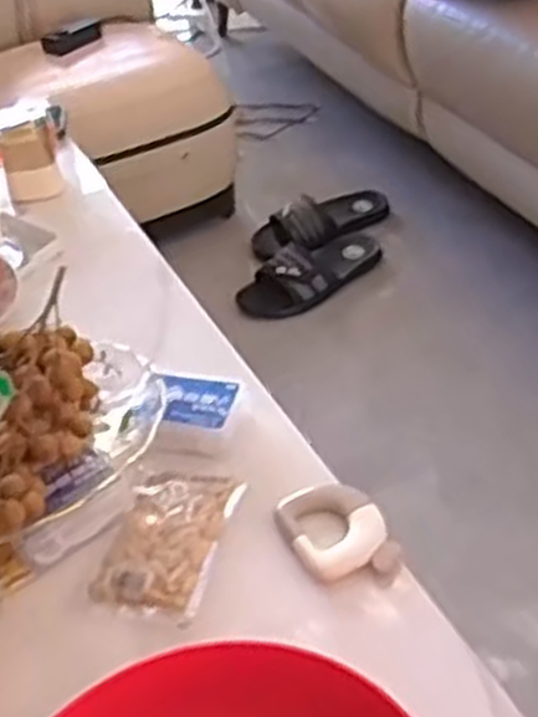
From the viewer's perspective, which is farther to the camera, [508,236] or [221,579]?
[508,236]

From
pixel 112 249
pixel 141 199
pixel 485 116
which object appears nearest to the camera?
pixel 112 249

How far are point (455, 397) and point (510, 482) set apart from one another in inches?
8.19

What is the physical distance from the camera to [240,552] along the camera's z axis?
0.693 m

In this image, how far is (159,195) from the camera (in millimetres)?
1604

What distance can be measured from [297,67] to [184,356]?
1456 mm

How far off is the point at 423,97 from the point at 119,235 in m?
0.747

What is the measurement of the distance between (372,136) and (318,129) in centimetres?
12.6

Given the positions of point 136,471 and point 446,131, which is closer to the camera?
point 136,471

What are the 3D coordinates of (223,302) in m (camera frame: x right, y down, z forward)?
(-0.072, -0.091, 1.551)

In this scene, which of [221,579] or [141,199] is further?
[141,199]

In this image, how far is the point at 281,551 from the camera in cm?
69.8

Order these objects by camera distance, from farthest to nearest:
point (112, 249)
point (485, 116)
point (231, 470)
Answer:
1. point (485, 116)
2. point (112, 249)
3. point (231, 470)

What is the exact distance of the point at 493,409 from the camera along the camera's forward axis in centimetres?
146.1

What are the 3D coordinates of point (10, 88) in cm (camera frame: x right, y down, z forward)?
(-41.6, -43.8, 157.3)

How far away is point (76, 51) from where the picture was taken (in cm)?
160.4

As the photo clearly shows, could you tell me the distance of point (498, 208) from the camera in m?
1.577

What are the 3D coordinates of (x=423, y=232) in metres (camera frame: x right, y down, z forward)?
(0.275, -0.225, 1.691)

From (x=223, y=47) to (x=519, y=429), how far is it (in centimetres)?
136.8

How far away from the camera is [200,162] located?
1601 mm

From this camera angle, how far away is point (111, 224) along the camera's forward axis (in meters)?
1.054

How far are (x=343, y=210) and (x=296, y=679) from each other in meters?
1.183

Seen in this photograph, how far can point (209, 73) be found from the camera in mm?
1531
